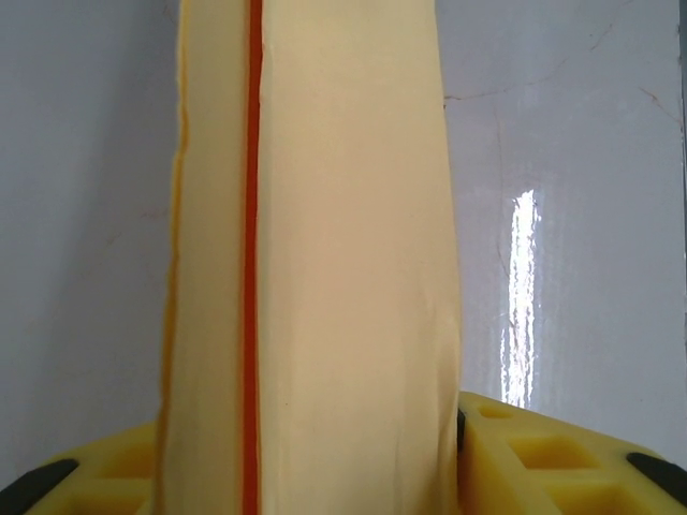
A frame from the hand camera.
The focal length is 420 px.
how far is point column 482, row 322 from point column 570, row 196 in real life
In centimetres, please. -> I get 7.5 cm.
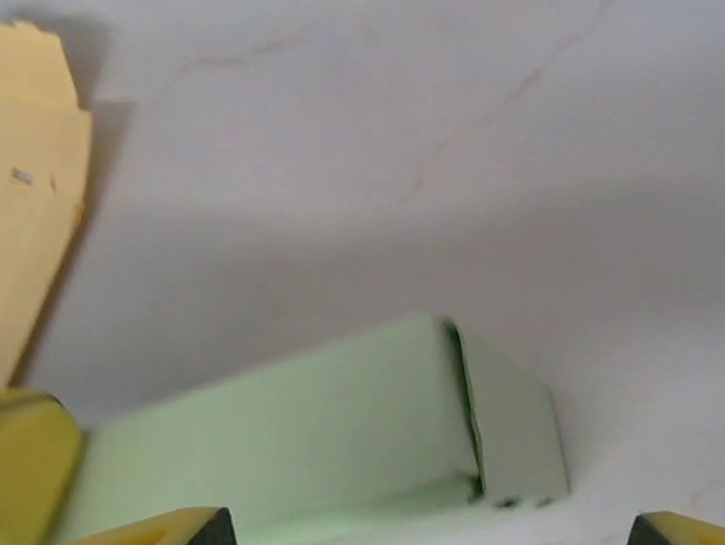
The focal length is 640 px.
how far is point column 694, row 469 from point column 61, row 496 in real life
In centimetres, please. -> I get 19.0 cm.
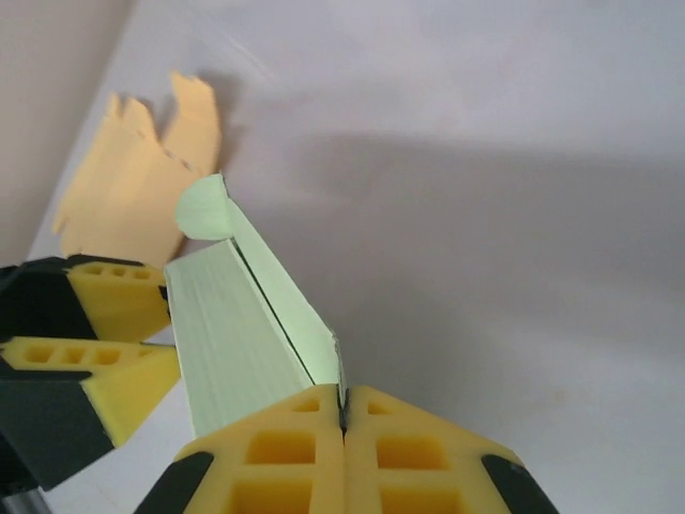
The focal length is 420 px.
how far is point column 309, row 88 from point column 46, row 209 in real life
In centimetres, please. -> I get 54.3 cm.
